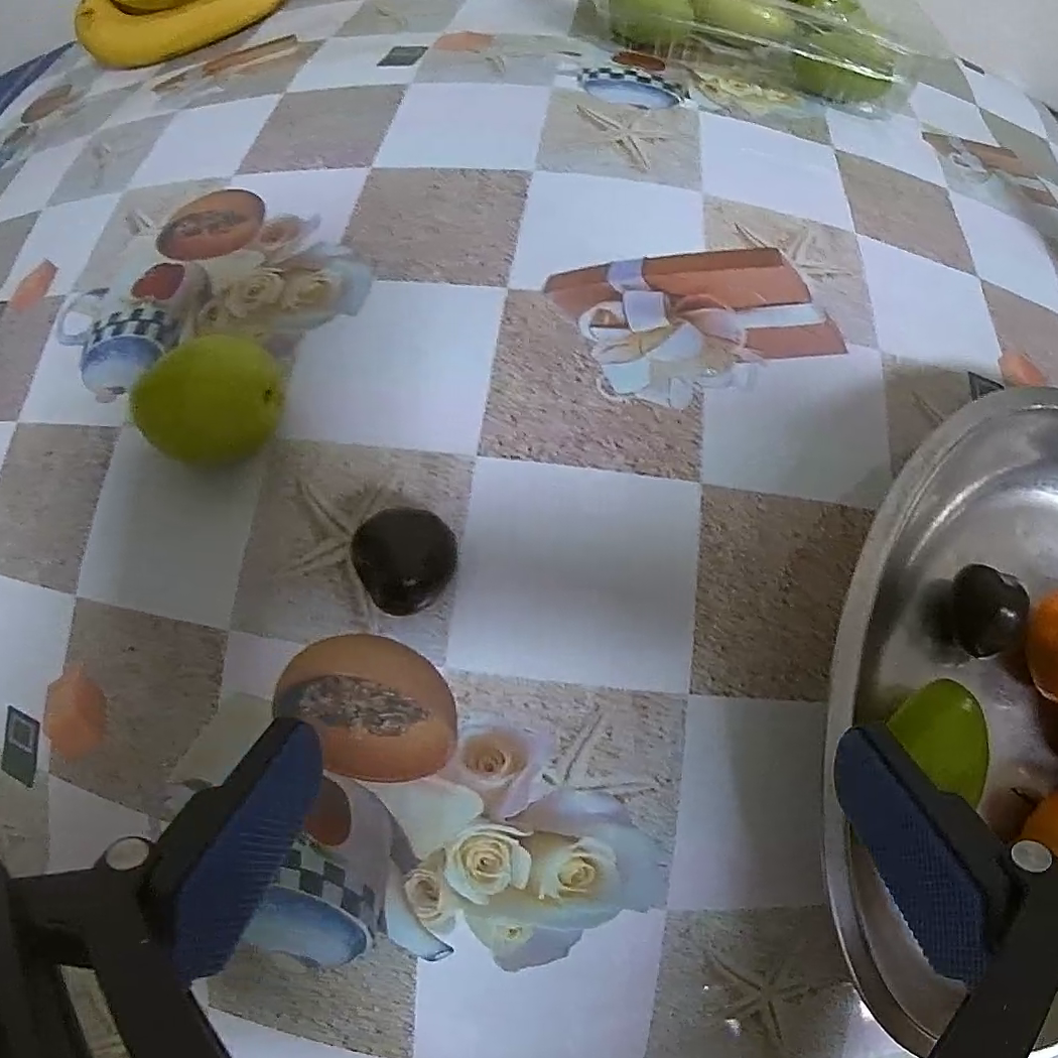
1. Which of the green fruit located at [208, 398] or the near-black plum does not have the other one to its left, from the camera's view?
The green fruit.
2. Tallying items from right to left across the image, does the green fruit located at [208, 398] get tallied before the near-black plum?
No.
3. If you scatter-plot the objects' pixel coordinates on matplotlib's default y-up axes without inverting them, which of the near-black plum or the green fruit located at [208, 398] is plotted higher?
The near-black plum.
